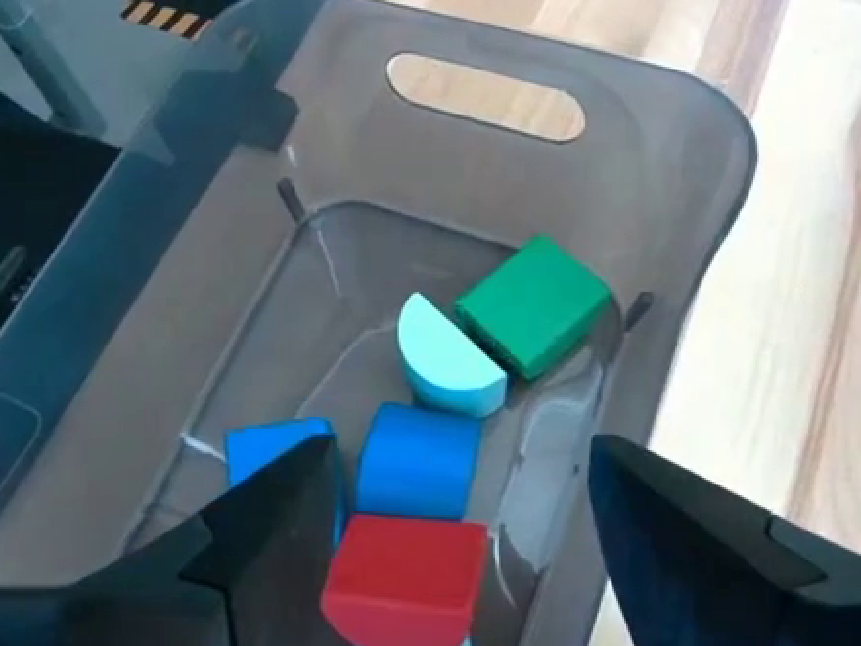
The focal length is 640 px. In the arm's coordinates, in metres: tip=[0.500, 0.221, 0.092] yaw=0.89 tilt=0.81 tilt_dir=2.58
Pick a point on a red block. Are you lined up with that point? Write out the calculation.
Red block: pixel (407, 562)
Where the gripper would land if lowered straight down: (477, 520)
Gap right in the picture ≈ -0.017 m
Gap up in the picture ≈ -0.011 m
Picture right, in the arm's axes = (cos(yaw), sin(yaw)) = (cos(0.89), sin(0.89)) = (0.629, 0.777)
Picture up, in the arm's axes = (-sin(yaw), cos(yaw)) = (-0.777, 0.629)
Move = gap right * picture right + gap up * picture up = -0.017 * (0.629, 0.777) + (-0.011) * (-0.777, 0.629) = (-0.002, -0.020) m
Target = tip + move = (0.500, 0.221) + (-0.002, -0.020) = (0.498, 0.201) m
Length of the move = sqrt((-0.002)^2 + (-0.020)^2) = 0.02010 m
Lined up (within 0.02 m)? 0.02010 >= 0.02, so no
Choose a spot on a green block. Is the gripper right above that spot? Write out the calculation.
Green block: pixel (529, 310)
Where the gripper would land if lowered straight down: (477, 520)
Gap right in the picture ≈ 0.018 m
Gap up in the picture ≈ 0.060 m
Picture right, in the arm's axes = (cos(yaw), sin(yaw)) = (cos(0.89), sin(0.89)) = (0.629, 0.777)
Picture up, in the arm's axes = (-sin(yaw), cos(yaw)) = (-0.777, 0.629)
Move = gap right * picture right + gap up * picture up = 0.018 * (0.629, 0.777) + 0.060 * (-0.777, 0.629) = (-0.035, 0.052) m
Target = tip + move = (0.500, 0.221) + (-0.035, 0.052) = (0.465, 0.273) m
Length of the move = sqrt((-0.035)^2 + 0.052^2) = 0.063 m
Lined up (within 0.02 m)? 0.063 >= 0.02, so no
